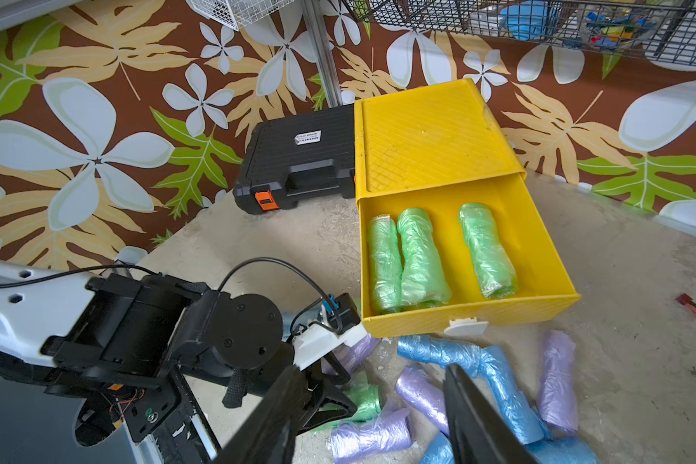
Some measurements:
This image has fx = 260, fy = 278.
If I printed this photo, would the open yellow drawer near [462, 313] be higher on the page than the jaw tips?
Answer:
yes
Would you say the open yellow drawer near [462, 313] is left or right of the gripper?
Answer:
right
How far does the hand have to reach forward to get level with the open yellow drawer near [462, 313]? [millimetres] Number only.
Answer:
116
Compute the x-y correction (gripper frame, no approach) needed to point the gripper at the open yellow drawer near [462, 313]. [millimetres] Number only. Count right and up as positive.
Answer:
80, -78
